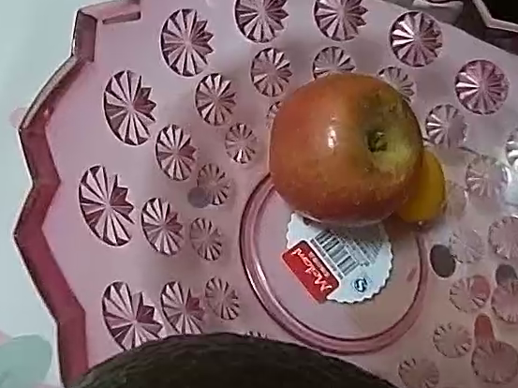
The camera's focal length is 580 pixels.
To remove the red apple from the shot by discarding one half, left or right, which half goes? Format: JSON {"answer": "right"}
Moving sideways at a steady speed, the red apple would exit the picture quickest by heading which way, left or right? Format: JSON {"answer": "right"}
